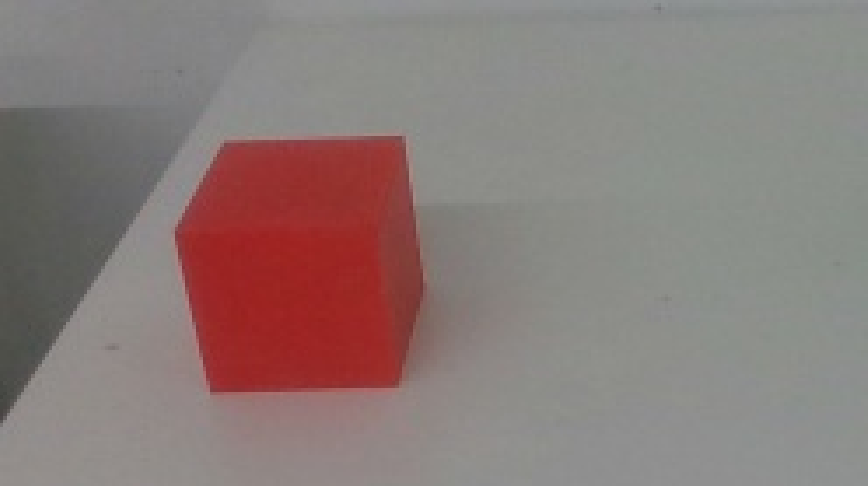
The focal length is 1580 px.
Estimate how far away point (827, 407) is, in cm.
41.8
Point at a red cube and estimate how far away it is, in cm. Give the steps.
Pixel: (299, 229)
Opposite edges: (295, 143), (303, 387)
Size in pixels = √((303 - 295)² + (387 - 143)²) = 244 px
Actual size ≈ 6.8 cm
Depth = focal length × actual size / size in pixels = 1580 × 6.8 / 244 = 44.0 cm
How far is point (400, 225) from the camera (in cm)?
44.5
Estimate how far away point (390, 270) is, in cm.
43.1
